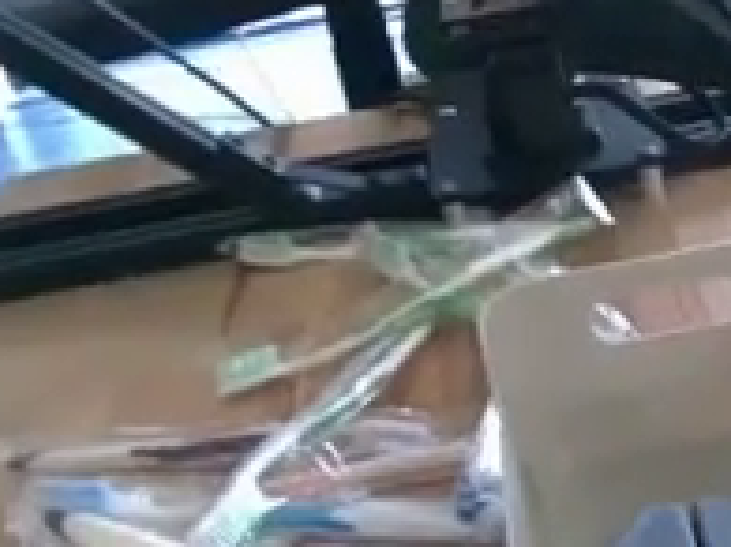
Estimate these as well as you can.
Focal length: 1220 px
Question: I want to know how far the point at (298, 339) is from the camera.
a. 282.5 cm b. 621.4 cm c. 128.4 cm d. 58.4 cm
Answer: d

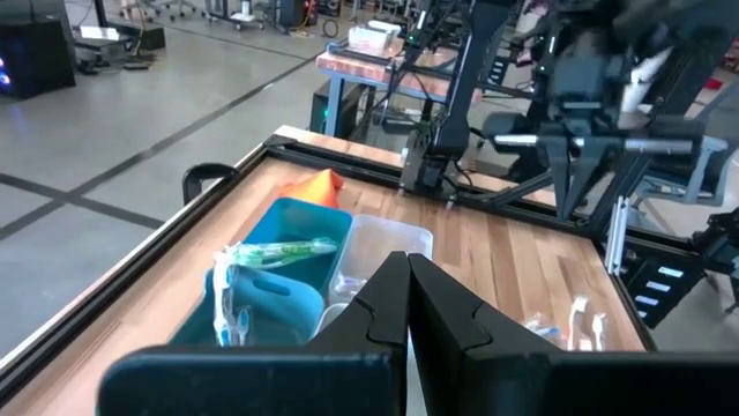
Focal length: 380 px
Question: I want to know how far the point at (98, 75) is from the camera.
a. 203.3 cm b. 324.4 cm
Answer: b

